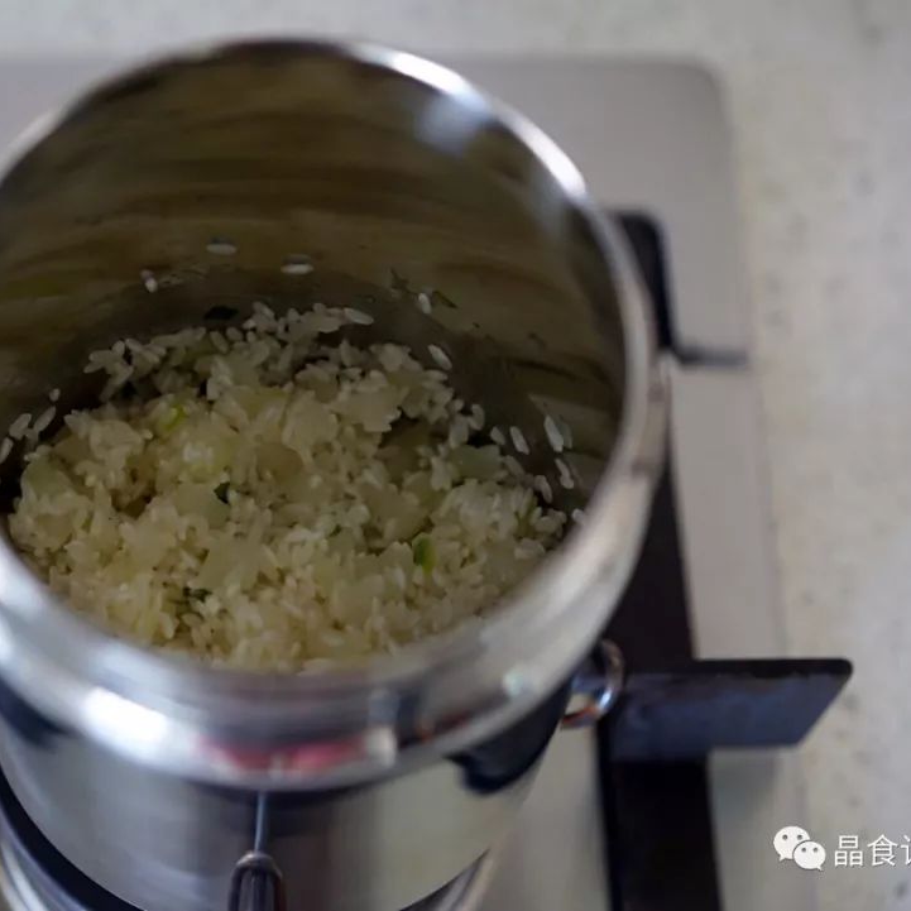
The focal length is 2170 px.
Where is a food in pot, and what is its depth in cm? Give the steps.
Location: (278, 497)
Opposite edges: (20, 484), (565, 517)
Size in pixels = √((565 - 20)² + (517 - 484)²) = 546 px
Real size ≈ 11.8 cm
Depth = focal length · real size / size in pixels = 2170 · 11.8 / 546 = 46.9 cm
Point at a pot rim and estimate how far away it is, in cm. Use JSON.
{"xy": [248, 700], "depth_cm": 34.1}
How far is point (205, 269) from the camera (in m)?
0.47
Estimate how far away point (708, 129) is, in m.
0.56
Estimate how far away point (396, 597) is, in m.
0.45
